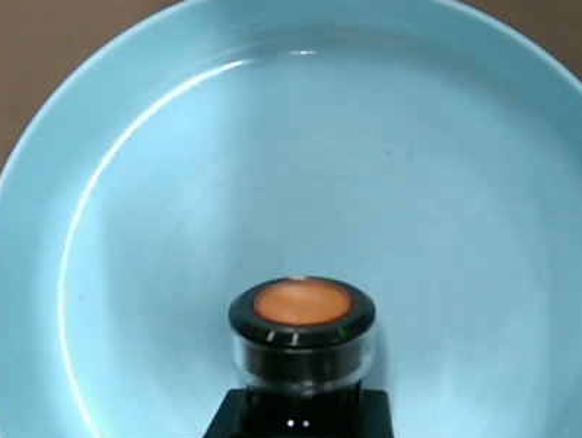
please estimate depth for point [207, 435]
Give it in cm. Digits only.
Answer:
13.5
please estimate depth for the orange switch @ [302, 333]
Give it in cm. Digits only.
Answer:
12.5
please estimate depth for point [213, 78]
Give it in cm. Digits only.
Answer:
15.3
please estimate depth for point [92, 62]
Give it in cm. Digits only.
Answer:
14.7
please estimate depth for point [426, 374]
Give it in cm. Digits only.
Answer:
15.8
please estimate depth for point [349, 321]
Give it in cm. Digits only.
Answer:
12.8
